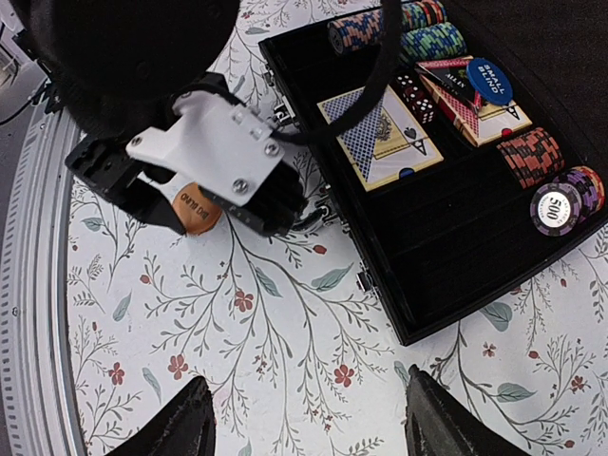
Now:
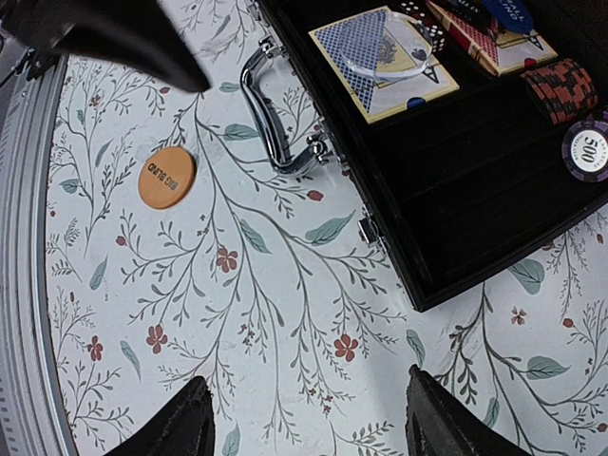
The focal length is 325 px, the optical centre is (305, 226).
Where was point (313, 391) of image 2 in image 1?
[315, 412]
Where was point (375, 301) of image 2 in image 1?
[368, 338]
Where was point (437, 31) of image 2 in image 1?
[427, 105]
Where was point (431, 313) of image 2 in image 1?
[414, 347]
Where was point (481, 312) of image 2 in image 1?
[456, 346]
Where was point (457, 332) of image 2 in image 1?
[436, 362]
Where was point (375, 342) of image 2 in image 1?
[368, 371]
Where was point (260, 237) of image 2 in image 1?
[273, 283]
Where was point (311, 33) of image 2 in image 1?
[319, 105]
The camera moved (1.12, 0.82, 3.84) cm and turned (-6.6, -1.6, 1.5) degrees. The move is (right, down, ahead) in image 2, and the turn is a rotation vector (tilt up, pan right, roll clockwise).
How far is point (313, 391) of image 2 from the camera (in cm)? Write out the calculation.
Match in image 1: (315, 412)
Lens distortion: too large to triangulate
Estimated depth ≈ 16.6 cm
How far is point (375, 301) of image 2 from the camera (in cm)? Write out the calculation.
Match in image 1: (368, 338)
Lens distortion: too large to triangulate
Estimated depth ≈ 17.3 cm
